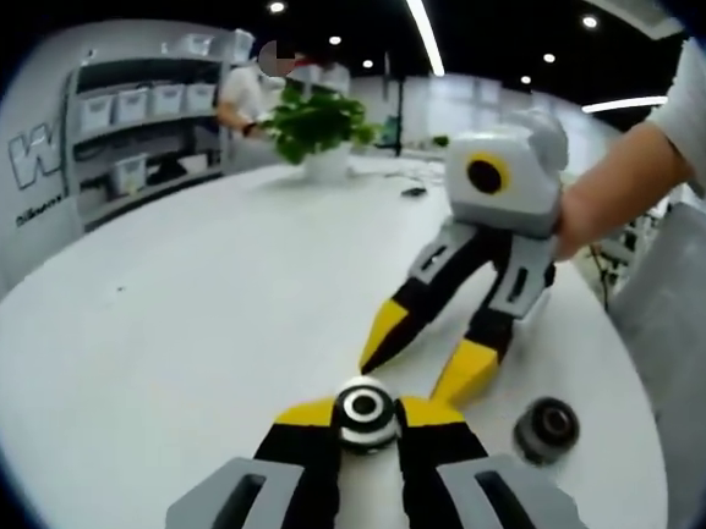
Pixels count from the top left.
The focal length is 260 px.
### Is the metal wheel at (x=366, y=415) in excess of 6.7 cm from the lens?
Yep

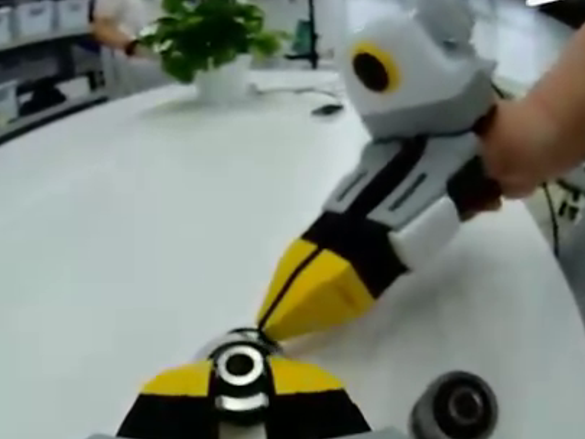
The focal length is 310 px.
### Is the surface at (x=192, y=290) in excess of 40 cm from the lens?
Nope

